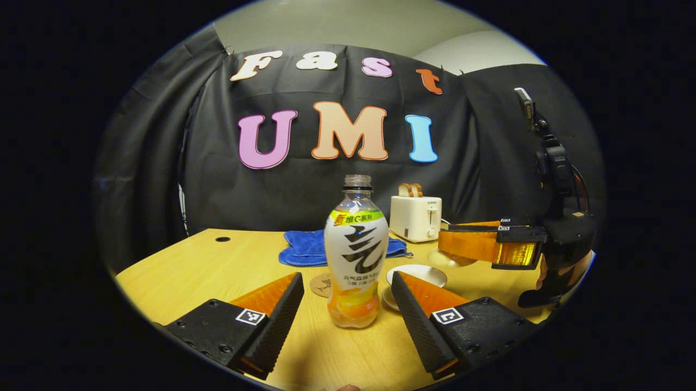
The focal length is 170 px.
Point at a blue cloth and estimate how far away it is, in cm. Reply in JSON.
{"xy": [305, 254], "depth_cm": 35.1}
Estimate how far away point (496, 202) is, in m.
0.72
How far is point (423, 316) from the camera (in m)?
0.07
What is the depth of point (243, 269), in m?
0.28
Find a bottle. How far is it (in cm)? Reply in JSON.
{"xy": [356, 229], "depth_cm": 12.7}
